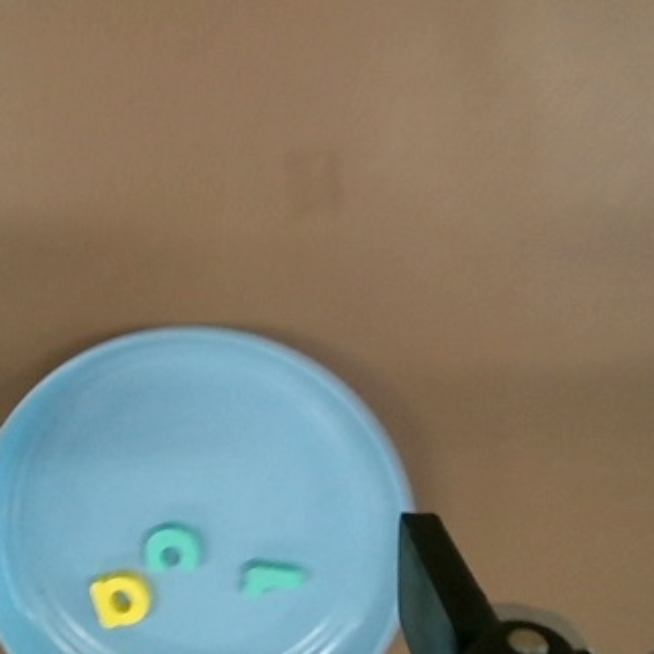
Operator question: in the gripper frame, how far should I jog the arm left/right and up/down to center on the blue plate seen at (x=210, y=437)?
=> Right by 0.2 inches; down by 1.9 inches
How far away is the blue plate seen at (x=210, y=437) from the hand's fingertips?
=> About 8.0 inches
